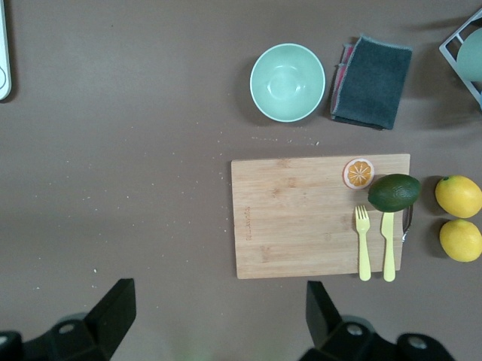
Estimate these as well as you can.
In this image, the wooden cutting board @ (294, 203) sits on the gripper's right.
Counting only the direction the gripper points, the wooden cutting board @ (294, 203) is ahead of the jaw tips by 38 cm.
